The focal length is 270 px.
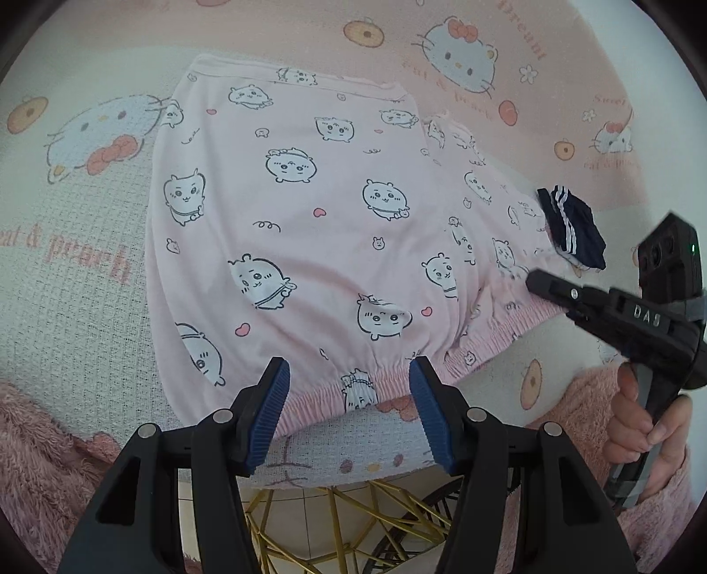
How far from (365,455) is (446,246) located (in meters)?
0.163

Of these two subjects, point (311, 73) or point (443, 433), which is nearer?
point (443, 433)

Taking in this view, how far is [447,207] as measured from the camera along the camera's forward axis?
0.221 m

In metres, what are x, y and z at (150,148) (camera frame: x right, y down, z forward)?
(-0.144, -0.105, 0.138)

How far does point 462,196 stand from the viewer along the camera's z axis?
0.240 metres

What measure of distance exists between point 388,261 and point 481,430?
0.441 ft

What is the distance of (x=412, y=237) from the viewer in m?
0.195

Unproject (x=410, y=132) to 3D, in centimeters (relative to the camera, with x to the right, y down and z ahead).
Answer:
(6.4, -16.5, 24.2)

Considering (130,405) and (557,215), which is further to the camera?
(557,215)

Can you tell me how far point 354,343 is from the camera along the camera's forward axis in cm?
16.2

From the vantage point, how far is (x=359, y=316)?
166 mm

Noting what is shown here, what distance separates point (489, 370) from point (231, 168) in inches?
11.00

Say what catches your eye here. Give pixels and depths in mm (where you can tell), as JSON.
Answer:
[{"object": "tabletop cloth", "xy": [80, 274]}, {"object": "folded navy garment", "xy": [572, 228], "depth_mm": 322}]

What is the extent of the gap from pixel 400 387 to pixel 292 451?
0.078 metres

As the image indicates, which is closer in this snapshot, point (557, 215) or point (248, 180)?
point (248, 180)

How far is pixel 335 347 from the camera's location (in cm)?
15.8

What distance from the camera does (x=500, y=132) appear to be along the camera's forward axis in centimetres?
36.6

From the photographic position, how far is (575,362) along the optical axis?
0.313 meters
